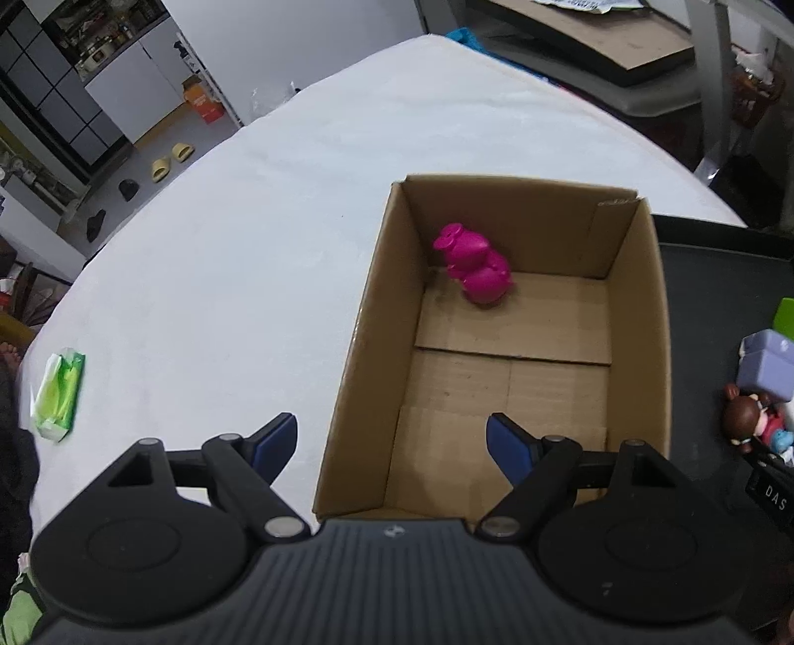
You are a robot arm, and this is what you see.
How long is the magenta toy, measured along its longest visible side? 5.8 cm.
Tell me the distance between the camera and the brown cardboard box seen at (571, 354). 22.4 cm.
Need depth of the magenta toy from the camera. 22.8 cm.
